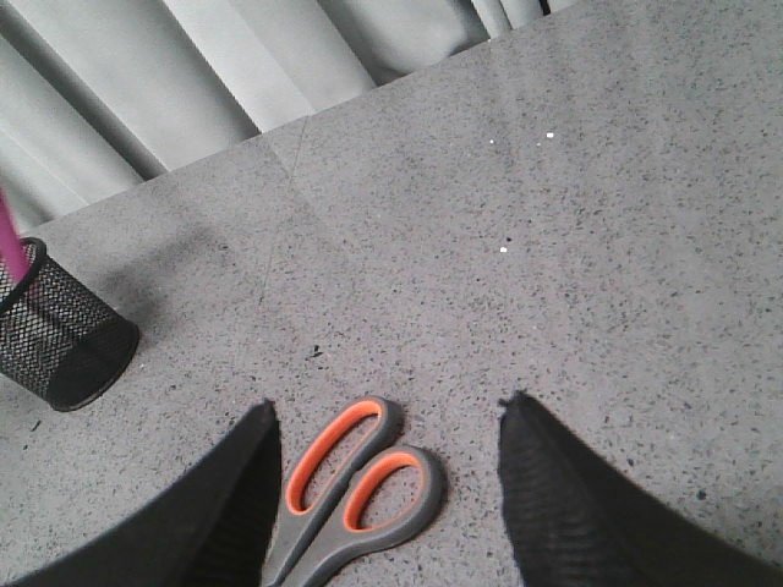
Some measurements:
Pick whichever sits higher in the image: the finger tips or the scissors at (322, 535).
The finger tips are higher in the image.
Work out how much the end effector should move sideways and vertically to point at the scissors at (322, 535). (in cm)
Roughly 3.2 centimeters left and 13.0 centimeters down.
